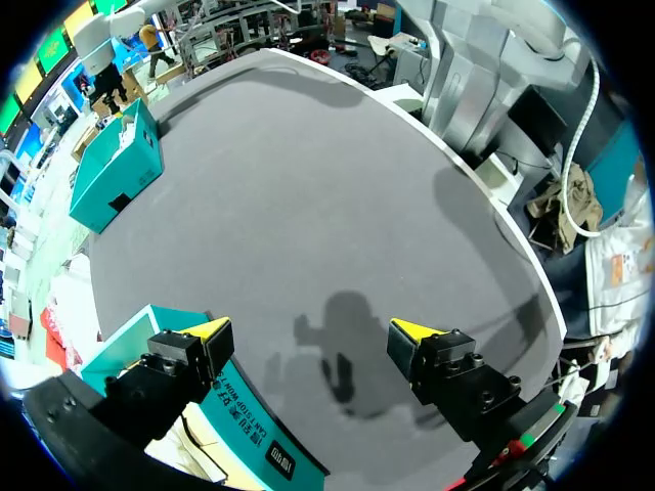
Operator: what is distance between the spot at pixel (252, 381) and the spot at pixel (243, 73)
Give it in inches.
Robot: 38.7 inches
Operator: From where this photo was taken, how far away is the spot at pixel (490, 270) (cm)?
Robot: 32.7 centimetres
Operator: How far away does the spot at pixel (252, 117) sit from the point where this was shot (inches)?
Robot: 19.4 inches
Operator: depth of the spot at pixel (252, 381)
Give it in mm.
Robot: 284 millimetres
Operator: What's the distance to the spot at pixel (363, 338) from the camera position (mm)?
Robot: 305 millimetres
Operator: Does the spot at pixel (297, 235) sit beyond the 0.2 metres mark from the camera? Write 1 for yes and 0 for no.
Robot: 1
